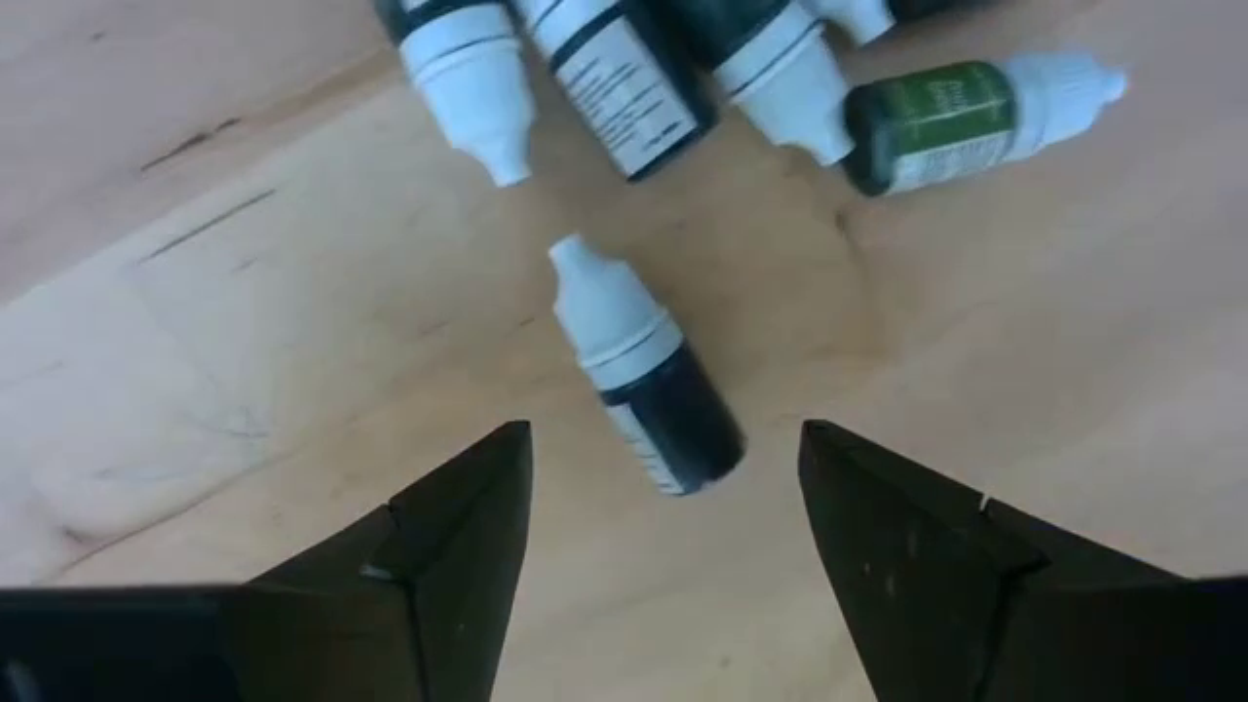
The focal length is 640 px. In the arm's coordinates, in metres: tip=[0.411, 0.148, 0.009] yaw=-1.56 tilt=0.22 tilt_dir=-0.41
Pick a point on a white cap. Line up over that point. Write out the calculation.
White cap: at (615, 316)
Spot straight below the gripper: (681, 453)
Offset right in the picture: about -0.011 m
Offset up in the picture: about 0.024 m
Picture right, in the arm's axes = (cos(yaw), sin(yaw)) = (cos(-1.56), sin(-1.56)) = (0.011, -1.000)
Picture up, in the arm's axes = (-sin(yaw), cos(yaw)) = (1.000, 0.011)
Move = offset right * picture right + offset up * picture up = -0.011 * (0.011, -1.000) + 0.024 * (1.000, 0.011) = (0.024, 0.011) m
New position = tip + move = (0.411, 0.148) + (0.024, 0.011) = (0.435, 0.159) m
Distance to move = sqrt(0.024^2 + 0.011^2) = 0.026 m
Lined up to begin with (within 0.02 m)? 0.026 >= 0.02, so no
